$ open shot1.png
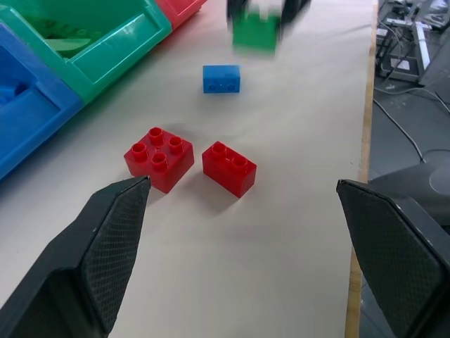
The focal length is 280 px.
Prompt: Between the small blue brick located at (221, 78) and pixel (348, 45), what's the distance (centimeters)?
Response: 15.9 centimeters.

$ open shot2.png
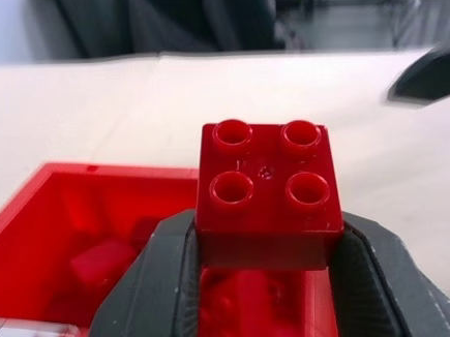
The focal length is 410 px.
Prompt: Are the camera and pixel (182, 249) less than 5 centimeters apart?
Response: No.

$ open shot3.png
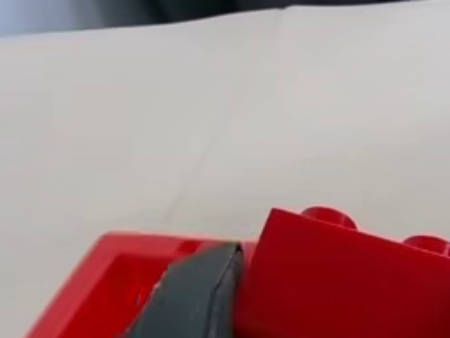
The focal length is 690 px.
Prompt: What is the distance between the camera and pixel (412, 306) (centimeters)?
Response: 8.4 centimeters.

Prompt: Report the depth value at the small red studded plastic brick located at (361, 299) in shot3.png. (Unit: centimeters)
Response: 8.5 centimeters.

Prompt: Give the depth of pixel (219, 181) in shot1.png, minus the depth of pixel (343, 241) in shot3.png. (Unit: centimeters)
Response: 10.3 centimeters.

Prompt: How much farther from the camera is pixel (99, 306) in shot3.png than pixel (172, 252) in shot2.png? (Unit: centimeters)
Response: 14.9 centimeters.

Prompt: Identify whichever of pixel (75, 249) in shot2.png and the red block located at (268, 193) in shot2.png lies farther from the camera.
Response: Pixel (75, 249) in shot2.png.

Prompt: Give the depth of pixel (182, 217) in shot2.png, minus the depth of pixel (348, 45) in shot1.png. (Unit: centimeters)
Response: -21.0 centimeters.

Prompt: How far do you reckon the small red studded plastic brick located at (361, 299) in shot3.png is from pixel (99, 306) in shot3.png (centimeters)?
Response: 15.1 centimeters.

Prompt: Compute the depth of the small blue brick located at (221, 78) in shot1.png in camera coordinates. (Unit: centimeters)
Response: 24.0 centimeters.

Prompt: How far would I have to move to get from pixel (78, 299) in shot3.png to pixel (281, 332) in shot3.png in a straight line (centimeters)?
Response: 14.7 centimeters.

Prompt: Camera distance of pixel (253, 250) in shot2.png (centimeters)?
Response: 8.7 centimeters.

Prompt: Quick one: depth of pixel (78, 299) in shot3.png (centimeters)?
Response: 22.1 centimeters.

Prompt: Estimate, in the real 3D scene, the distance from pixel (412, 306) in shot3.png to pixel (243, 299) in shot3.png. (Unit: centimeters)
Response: 2.2 centimeters.

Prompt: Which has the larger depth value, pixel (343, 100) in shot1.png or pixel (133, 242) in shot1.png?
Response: Pixel (343, 100) in shot1.png.

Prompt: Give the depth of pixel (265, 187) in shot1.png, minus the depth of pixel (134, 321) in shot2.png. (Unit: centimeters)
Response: 13.1 centimeters.

